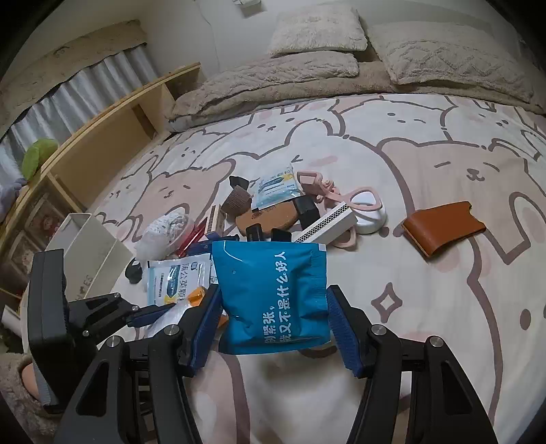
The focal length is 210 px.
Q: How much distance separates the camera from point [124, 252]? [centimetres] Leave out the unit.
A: 33
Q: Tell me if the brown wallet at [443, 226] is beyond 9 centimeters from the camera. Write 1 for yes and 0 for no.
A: 1
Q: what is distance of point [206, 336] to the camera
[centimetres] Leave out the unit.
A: 8
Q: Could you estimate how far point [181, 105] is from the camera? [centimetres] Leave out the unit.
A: 77
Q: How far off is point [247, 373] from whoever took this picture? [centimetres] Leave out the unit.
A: 15
